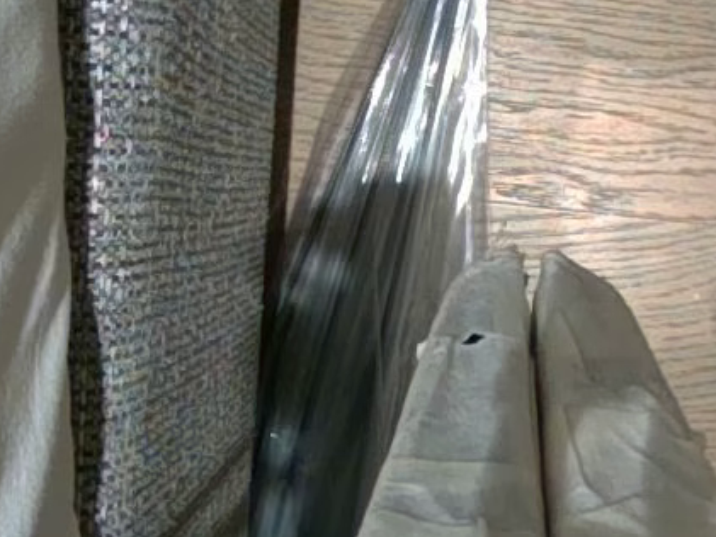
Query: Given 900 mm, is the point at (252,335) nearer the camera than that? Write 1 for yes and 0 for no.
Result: 1
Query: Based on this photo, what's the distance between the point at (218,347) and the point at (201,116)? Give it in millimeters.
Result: It comes to 86 mm.
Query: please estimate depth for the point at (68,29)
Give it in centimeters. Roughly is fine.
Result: Looks like 26 cm.
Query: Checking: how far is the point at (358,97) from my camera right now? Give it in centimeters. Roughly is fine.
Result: Maybe 57 cm.
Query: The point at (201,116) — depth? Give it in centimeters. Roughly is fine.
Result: The camera is 33 cm from the point at (201,116).
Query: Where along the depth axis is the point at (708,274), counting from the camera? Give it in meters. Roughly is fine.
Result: I'd estimate 0.56 m.
